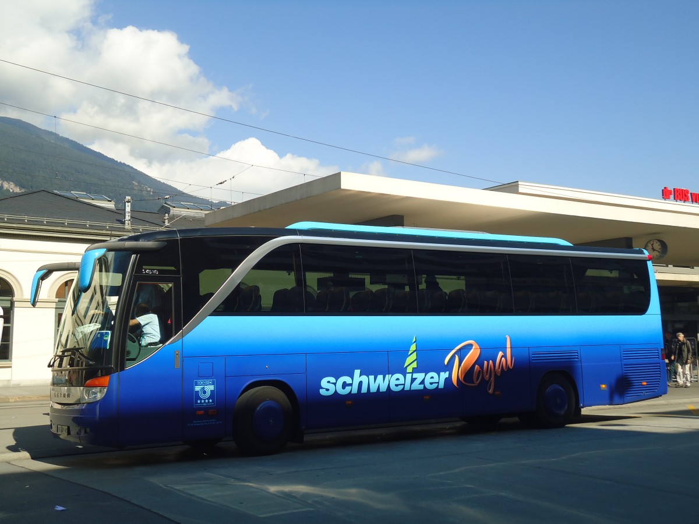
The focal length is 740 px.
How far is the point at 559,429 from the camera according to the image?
45.4ft

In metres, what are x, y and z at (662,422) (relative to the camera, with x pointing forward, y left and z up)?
(14.59, -6.19, -3.17)

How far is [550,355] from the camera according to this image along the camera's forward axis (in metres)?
14.1

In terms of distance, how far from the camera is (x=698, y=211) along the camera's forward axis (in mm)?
30188

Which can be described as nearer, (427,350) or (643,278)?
(427,350)

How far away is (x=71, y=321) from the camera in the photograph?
10.5 metres

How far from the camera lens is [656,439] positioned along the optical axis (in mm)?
11992

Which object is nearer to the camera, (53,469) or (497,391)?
(53,469)

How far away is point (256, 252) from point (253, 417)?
2.40 meters

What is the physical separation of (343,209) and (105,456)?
12.2m

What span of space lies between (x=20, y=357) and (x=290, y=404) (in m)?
21.7

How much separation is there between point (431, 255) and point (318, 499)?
6.32 meters

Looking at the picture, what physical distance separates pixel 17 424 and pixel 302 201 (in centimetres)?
940

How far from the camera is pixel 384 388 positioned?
39.3 ft

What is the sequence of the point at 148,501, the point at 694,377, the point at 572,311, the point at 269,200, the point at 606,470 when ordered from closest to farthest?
the point at 148,501
the point at 606,470
the point at 572,311
the point at 269,200
the point at 694,377

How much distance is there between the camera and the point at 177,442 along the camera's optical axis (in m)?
12.4

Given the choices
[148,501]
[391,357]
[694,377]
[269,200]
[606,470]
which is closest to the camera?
[148,501]

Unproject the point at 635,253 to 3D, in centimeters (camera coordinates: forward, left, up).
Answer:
(1583, -614, 18)

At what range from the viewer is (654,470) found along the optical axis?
29.9 ft

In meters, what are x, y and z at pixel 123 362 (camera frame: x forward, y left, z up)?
(9.81, 3.00, -1.34)

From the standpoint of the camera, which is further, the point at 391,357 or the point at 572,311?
the point at 572,311

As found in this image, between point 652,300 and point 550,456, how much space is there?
6.64m

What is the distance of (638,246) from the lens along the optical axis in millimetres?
28719
